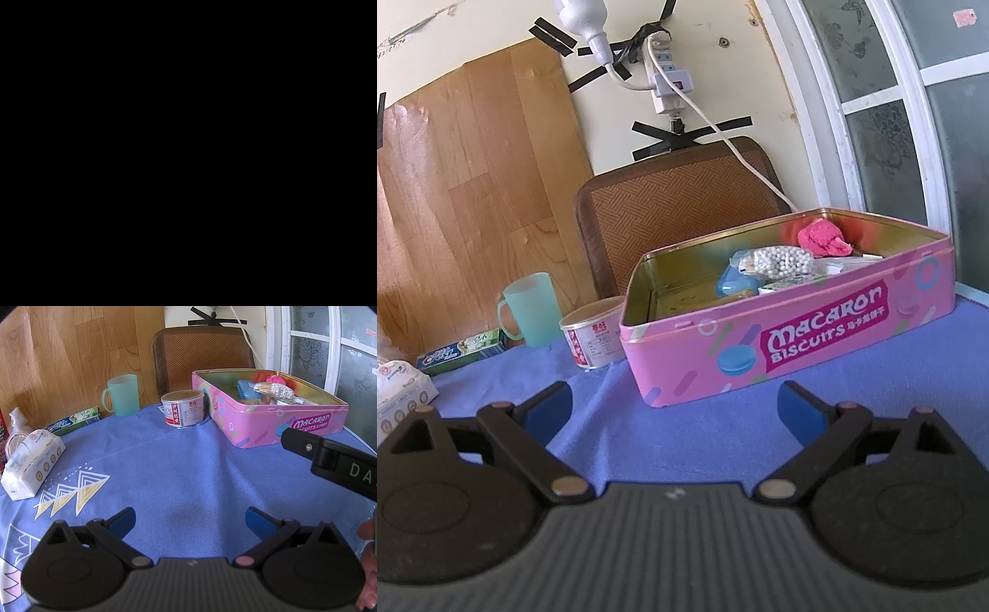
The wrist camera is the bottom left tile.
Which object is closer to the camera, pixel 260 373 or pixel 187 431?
pixel 187 431

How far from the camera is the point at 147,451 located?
25.7 centimetres

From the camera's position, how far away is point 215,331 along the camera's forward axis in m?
0.416

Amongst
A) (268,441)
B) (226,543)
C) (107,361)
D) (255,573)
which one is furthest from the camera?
(107,361)

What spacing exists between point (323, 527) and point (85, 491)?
0.250 meters

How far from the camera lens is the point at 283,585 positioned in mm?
42

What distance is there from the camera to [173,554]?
0.452 feet

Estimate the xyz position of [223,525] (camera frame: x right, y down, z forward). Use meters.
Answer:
(0.029, 0.055, 0.156)

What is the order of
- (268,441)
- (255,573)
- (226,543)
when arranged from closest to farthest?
(255,573)
(226,543)
(268,441)

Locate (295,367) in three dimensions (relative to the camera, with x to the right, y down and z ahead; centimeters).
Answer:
(38.5, -37.4, 49.6)

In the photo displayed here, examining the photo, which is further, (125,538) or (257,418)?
(257,418)

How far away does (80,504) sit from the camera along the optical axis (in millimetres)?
184

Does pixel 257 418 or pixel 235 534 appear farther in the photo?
pixel 257 418

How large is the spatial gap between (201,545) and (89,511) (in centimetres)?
13.5

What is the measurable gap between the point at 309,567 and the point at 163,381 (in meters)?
0.512

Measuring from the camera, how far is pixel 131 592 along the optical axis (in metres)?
0.042

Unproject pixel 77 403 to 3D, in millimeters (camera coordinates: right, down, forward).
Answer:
(-339, -188, 408)

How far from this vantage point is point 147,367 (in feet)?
1.435

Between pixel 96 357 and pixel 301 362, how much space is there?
26.45 inches

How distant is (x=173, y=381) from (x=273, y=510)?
44.5 cm

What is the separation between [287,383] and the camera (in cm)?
43.2

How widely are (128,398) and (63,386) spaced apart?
223mm

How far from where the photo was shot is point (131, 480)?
0.692ft
